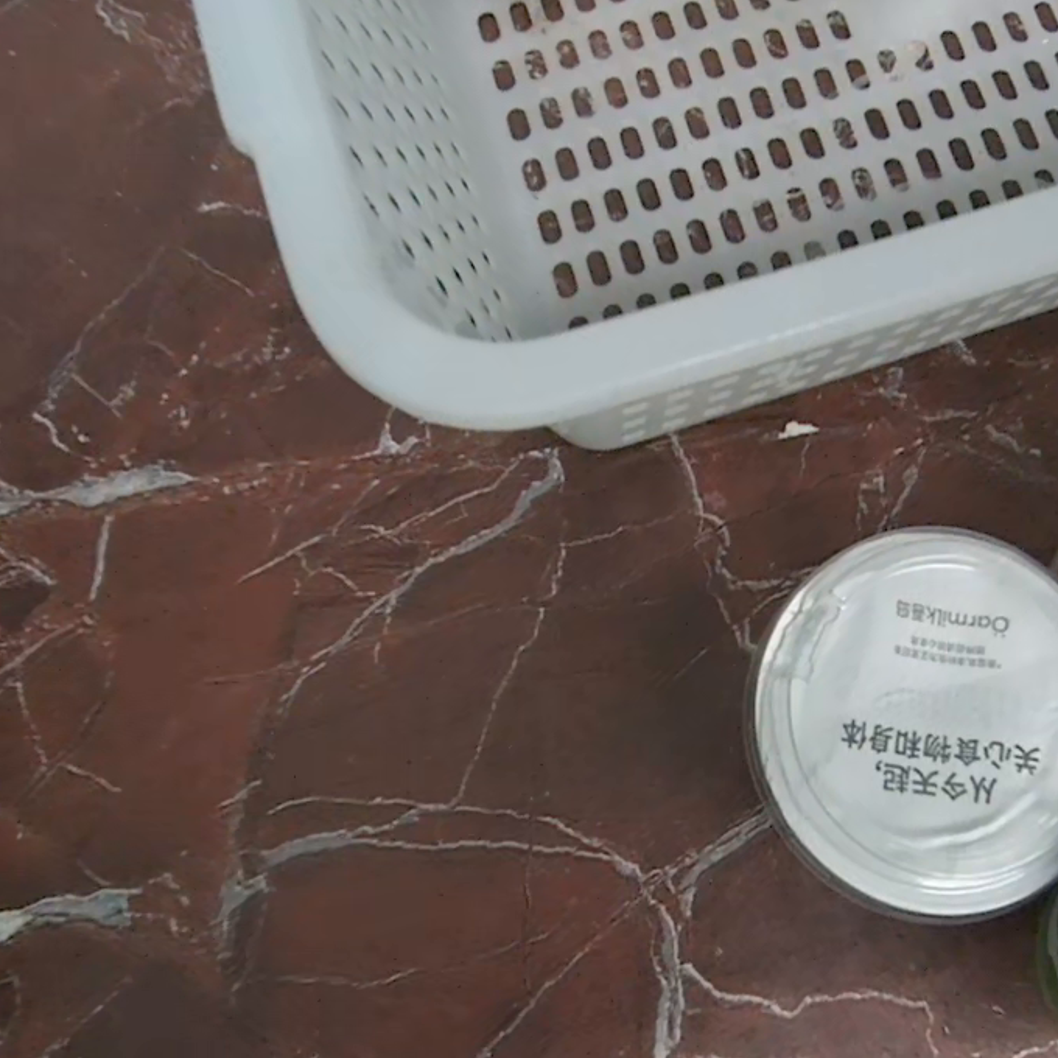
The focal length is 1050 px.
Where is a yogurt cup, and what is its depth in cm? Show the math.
Location: (928, 694)
Opposite edges: (836, 558), (1034, 895)
Apparent size = sqrt((1034 - 836)^2 + (895 - 558)^2) = 391 px
Physical size: about 7.1 cm
Depth = focal length * physical size / apparent size = 1050 * 7.1 / 391 = 19.1 cm
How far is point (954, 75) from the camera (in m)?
0.30
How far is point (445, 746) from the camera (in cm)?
26.3
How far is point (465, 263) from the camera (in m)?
0.25
